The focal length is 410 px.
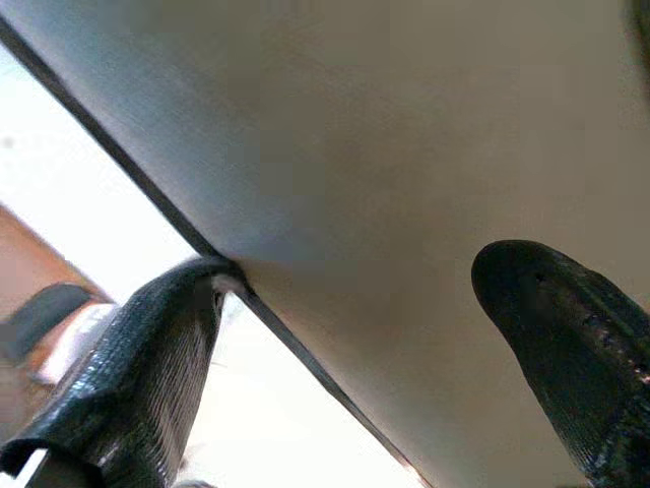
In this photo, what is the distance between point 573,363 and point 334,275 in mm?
59

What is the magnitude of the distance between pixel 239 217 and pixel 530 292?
6.8cm

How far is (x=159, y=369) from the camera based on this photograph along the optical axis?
0.212 ft

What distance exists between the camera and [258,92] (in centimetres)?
8.9

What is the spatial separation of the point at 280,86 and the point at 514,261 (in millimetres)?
63

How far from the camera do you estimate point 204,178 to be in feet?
0.314

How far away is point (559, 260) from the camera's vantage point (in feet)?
0.264

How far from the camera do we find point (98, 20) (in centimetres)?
8.0

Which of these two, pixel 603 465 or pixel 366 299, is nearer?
pixel 603 465

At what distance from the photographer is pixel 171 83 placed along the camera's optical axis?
8.4 centimetres

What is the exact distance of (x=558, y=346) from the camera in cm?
7.2

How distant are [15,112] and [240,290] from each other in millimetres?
67

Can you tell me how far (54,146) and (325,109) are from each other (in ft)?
0.216

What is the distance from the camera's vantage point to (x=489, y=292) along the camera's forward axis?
93mm

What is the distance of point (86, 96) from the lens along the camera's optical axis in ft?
0.267

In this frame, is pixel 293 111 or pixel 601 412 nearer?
pixel 601 412

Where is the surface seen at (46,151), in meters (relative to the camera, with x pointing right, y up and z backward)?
(-0.070, 0.022, -0.100)

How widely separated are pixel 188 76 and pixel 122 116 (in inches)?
0.63

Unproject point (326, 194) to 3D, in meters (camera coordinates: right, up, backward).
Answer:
(0.000, 0.011, -0.098)

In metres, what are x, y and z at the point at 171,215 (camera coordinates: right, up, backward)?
(-0.037, 0.006, -0.095)
